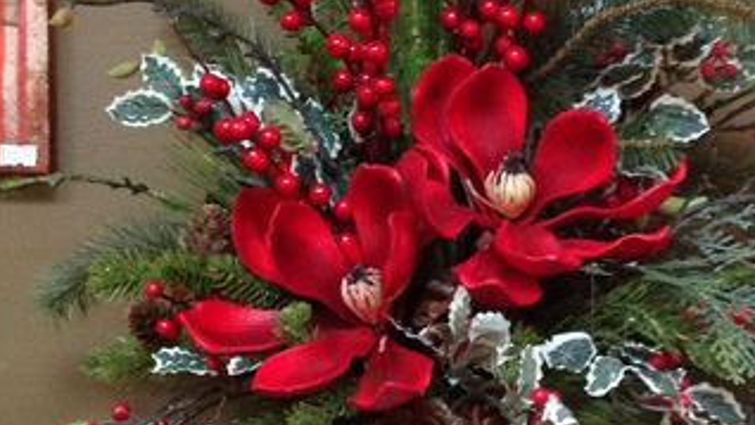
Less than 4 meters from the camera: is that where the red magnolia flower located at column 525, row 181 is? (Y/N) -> Y.
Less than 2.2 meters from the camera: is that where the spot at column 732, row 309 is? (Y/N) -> Y.
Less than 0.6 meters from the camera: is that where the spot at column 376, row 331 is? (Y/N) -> N.
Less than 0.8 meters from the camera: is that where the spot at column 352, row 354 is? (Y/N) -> N.
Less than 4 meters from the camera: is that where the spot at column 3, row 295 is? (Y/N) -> Y.
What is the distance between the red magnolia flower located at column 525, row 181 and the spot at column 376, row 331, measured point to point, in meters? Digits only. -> 0.149
